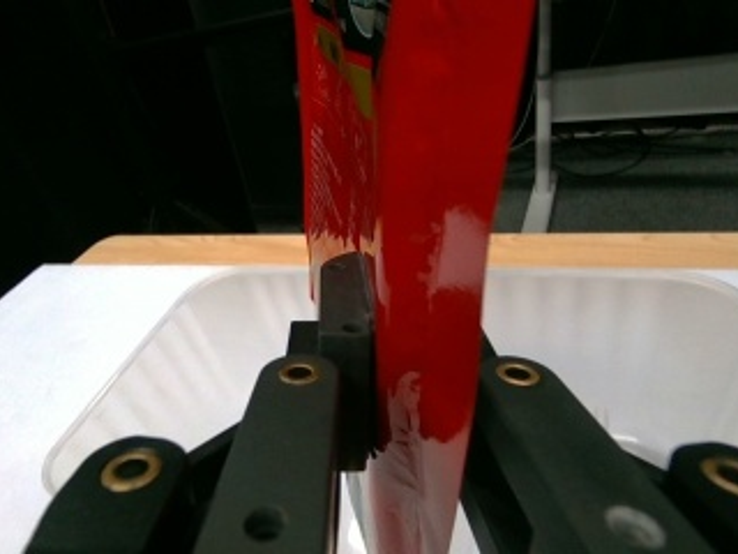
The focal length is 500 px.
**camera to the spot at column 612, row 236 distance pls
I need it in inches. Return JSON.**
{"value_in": 15.4}

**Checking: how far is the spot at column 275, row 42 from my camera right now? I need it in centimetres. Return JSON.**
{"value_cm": 134.8}

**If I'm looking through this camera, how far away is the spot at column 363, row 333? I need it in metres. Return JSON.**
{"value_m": 0.082}

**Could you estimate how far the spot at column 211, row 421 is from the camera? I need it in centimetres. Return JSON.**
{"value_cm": 25.2}

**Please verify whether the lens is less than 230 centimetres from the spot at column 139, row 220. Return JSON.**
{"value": true}

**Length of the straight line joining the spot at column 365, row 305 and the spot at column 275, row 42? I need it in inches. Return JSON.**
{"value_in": 56.5}

